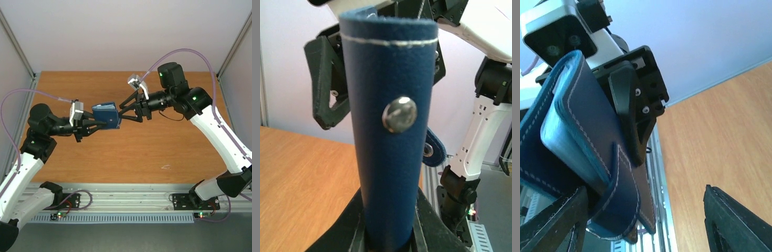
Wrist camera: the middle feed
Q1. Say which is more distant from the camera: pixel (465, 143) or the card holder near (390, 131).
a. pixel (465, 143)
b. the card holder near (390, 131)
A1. a. pixel (465, 143)

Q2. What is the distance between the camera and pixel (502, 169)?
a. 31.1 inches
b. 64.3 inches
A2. a. 31.1 inches

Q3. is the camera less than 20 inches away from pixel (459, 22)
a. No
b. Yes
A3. b. Yes

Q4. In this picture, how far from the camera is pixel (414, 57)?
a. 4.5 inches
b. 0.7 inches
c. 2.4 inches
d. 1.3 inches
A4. d. 1.3 inches

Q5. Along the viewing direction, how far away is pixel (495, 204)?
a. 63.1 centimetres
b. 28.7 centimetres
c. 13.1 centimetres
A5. a. 63.1 centimetres

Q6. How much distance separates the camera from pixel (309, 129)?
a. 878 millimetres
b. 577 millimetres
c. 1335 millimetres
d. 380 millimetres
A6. a. 878 millimetres

